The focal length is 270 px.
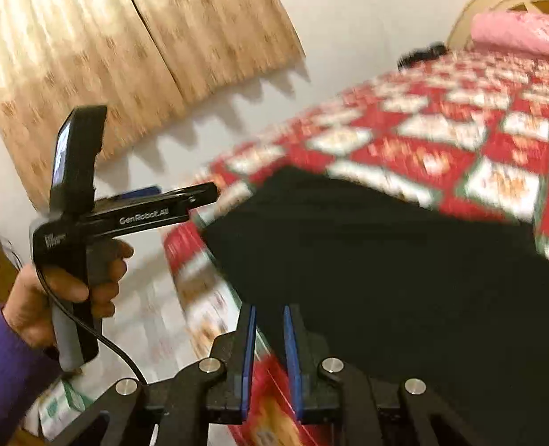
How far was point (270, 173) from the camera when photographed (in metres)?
0.391

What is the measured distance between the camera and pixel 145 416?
0.056m

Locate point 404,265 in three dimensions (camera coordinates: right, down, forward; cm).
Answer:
(9.7, 3.0, 18.4)

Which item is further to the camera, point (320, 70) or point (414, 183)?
point (320, 70)

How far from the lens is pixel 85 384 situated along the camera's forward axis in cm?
93.5

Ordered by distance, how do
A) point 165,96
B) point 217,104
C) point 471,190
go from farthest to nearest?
point 217,104
point 165,96
point 471,190

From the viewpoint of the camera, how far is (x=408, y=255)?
7.45 inches

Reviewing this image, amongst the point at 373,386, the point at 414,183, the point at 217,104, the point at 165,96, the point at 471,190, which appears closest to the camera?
the point at 373,386

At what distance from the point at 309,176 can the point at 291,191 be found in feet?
0.119

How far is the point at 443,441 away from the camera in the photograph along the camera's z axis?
0.043 meters

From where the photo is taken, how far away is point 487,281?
142mm

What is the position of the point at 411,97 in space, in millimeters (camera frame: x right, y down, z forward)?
(294, -273, 489)

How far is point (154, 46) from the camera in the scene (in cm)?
95.9

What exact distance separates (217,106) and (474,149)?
124.9 cm

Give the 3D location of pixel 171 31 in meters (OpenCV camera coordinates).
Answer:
(-0.461, -0.900, 0.966)

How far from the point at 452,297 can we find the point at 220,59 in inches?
52.89

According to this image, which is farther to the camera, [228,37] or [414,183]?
[228,37]

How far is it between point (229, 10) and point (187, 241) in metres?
1.312

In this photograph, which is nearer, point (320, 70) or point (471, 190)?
point (471, 190)

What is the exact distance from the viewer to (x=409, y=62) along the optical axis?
1.280 m

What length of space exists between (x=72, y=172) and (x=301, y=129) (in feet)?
1.427

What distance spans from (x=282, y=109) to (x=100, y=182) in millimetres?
1035

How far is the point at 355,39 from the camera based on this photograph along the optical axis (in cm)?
147.1
